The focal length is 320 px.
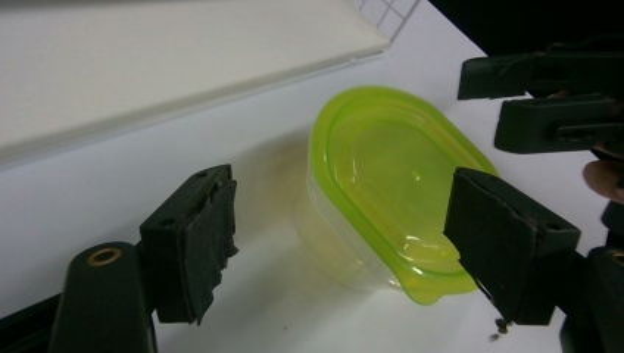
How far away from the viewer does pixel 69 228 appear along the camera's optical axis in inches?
5.22

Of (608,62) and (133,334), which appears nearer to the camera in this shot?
(133,334)

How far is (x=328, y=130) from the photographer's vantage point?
0.135 m

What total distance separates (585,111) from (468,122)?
7.37 inches

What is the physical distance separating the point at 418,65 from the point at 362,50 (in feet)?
0.282

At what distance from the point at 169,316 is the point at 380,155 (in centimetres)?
10.9

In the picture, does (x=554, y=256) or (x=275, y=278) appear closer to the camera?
(x=554, y=256)

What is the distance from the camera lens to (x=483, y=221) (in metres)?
0.083

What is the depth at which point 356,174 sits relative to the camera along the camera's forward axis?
0.136 m

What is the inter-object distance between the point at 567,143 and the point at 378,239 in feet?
0.330

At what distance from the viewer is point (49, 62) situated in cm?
15.4

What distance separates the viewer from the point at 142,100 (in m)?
0.164

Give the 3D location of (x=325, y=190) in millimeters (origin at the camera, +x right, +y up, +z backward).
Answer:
(5, -5, -117)

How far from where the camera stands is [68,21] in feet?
0.560

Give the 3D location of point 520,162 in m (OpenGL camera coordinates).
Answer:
(0.204, 0.014, -0.312)

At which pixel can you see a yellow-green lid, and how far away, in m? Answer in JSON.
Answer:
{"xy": [390, 194], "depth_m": 0.138}

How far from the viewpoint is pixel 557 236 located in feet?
0.213

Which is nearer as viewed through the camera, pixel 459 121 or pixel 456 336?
pixel 456 336
